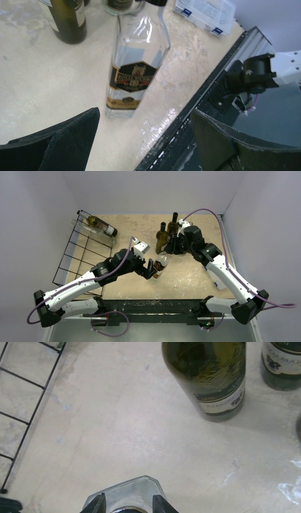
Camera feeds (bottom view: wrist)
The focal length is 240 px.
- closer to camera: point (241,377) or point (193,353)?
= point (193,353)
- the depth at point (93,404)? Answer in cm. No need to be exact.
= 48
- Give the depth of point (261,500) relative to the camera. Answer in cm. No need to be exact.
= 35
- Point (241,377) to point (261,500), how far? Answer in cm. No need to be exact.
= 19
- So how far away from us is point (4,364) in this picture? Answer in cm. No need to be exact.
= 60
